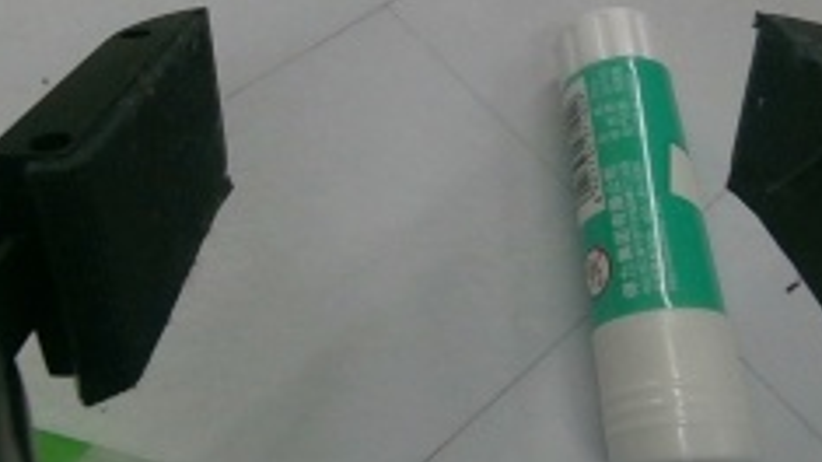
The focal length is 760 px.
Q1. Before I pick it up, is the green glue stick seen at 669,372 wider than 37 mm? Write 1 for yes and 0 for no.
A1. 0

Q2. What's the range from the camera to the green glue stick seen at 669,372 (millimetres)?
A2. Approximately 131 mm.

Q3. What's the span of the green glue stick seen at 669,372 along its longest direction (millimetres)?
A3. My estimate is 93 mm.

